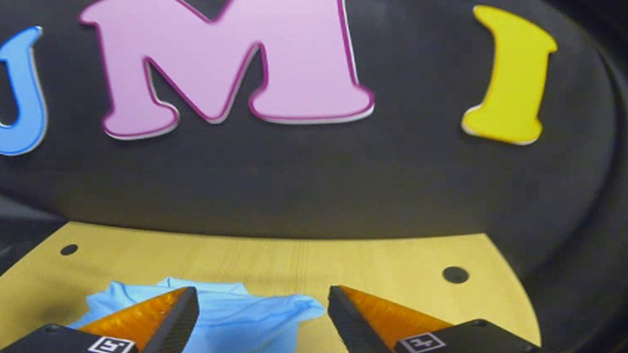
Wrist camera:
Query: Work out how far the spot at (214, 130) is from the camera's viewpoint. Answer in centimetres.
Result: 38.8cm
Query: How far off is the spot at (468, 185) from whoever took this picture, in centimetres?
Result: 48.8cm
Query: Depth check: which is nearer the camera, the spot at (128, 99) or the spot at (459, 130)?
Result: the spot at (128, 99)
